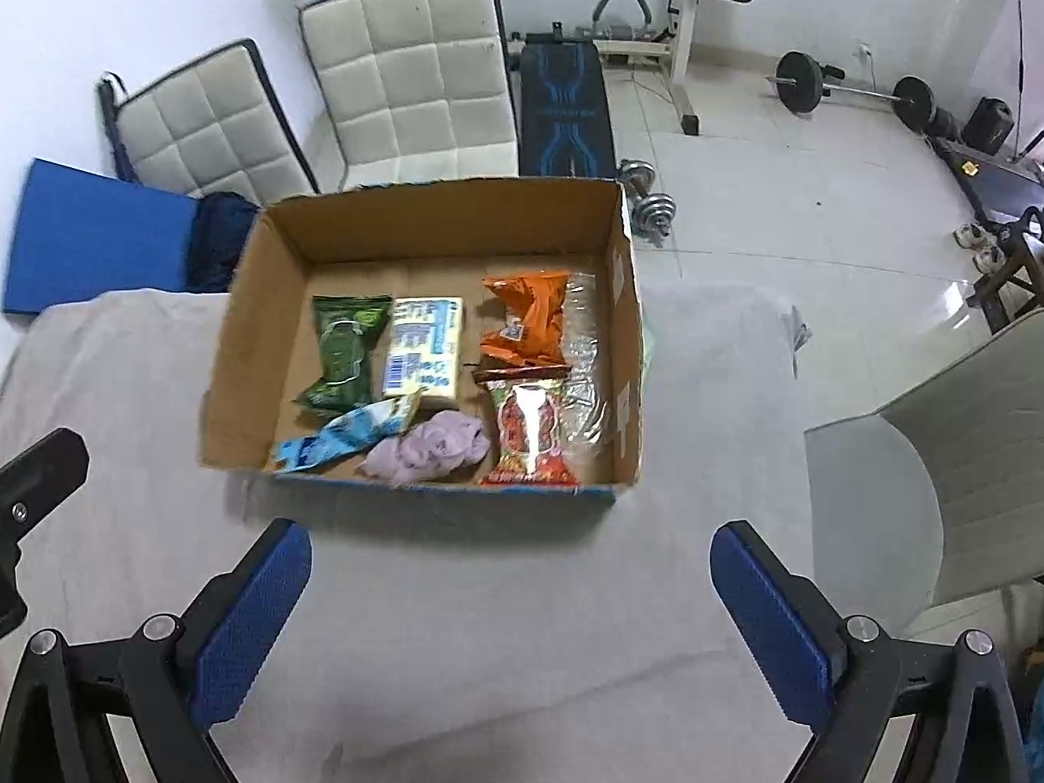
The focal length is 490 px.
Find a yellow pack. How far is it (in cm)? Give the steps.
Position in the image: (425, 345)
Opposite edges: (388, 345), (459, 350)
Size in the image = sqrt((459 - 388)^2 + (350 - 345)^2) = 71 px
Physical size ≈ 6.2 cm
Distance = focal length * physical size / size in the image = 490 * 6.2 / 71 = 42.8 cm
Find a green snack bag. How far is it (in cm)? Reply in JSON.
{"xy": [341, 347], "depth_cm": 40.6}
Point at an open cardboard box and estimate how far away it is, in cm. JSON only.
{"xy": [254, 340], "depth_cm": 39.8}
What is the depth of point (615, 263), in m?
0.400
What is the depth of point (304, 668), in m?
0.344
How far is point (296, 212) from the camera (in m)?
0.411
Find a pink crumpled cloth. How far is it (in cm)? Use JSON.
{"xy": [435, 453], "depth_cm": 35.8}
